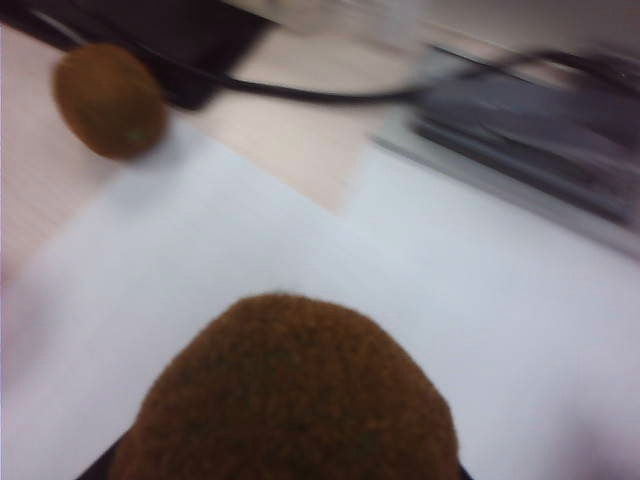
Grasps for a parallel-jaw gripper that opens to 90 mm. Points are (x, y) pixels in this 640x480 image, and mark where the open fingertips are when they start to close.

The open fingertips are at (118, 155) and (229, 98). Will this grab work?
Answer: No

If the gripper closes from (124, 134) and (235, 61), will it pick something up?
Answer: No

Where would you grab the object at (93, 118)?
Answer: [[58, 143], [173, 81]]

